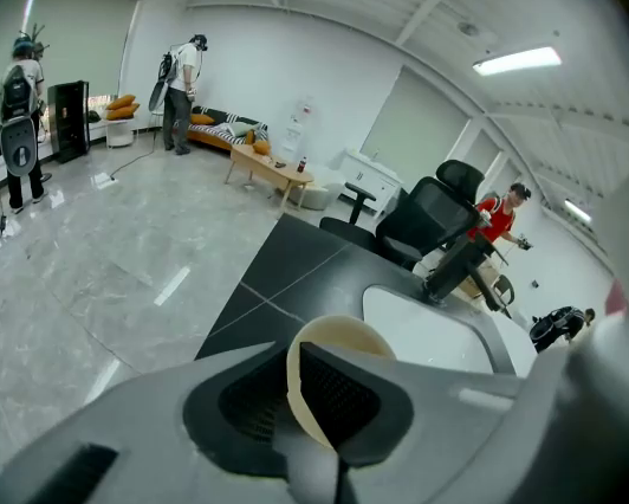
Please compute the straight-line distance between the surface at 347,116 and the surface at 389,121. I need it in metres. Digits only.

0.73

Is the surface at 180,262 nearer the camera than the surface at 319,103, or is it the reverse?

surface at 180,262

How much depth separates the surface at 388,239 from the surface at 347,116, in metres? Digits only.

1.79

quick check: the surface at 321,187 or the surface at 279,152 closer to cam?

surface at 321,187

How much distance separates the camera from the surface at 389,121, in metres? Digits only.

2.53

